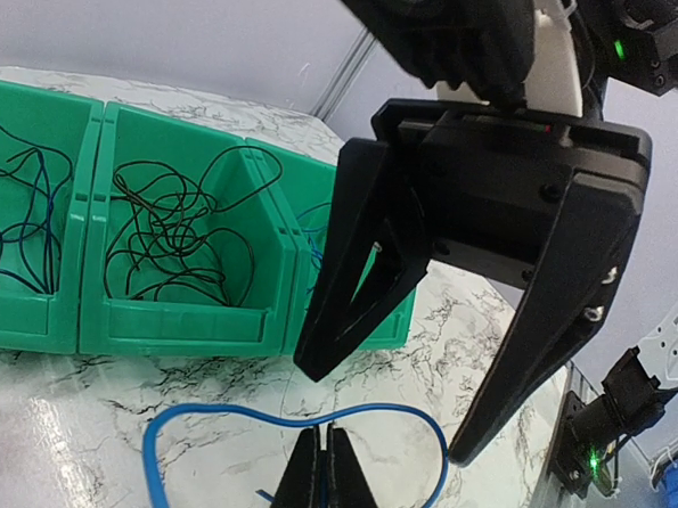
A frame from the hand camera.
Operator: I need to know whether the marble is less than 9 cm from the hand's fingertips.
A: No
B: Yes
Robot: A
